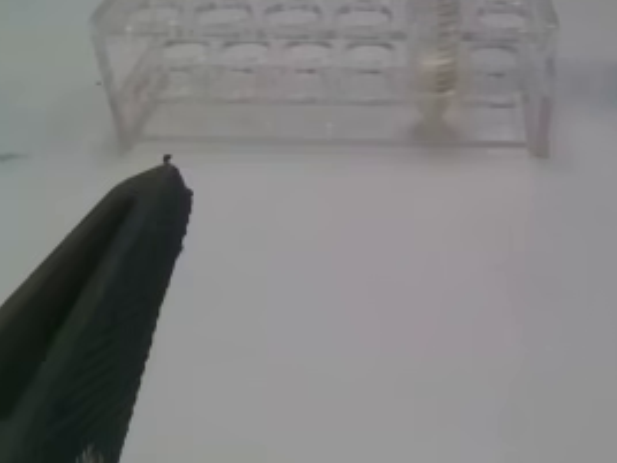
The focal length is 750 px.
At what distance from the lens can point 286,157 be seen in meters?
0.414

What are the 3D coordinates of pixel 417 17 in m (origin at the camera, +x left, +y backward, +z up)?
(-0.057, -0.378, 0.109)

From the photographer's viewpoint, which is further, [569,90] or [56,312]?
[569,90]

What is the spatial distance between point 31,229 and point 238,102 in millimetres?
133

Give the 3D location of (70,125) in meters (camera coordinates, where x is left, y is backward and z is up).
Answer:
(0.137, -0.458, 0.062)

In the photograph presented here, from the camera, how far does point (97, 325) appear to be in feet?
0.305

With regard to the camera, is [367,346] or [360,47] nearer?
[367,346]

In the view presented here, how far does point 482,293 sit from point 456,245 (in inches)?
1.33

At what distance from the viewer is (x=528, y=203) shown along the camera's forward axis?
36.9 cm

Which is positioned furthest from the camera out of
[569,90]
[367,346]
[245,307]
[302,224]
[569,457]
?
[569,90]

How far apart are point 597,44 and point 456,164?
0.599 ft

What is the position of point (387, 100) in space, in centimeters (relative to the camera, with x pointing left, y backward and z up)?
(-4.5, -40.9, 7.2)

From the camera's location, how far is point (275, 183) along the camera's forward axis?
1.306 ft

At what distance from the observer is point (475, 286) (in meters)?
0.327

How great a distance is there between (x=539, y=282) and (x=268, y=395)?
0.130 metres

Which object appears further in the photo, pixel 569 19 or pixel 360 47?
pixel 569 19

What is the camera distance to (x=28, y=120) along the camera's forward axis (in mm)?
464

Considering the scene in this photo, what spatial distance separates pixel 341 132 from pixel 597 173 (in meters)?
0.143

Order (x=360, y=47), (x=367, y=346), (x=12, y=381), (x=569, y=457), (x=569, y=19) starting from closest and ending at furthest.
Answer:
(x=12, y=381)
(x=569, y=457)
(x=367, y=346)
(x=360, y=47)
(x=569, y=19)

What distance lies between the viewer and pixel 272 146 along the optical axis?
0.425 m

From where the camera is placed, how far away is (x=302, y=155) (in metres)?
0.415

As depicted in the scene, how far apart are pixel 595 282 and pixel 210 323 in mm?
170

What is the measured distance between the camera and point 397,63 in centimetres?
39.4
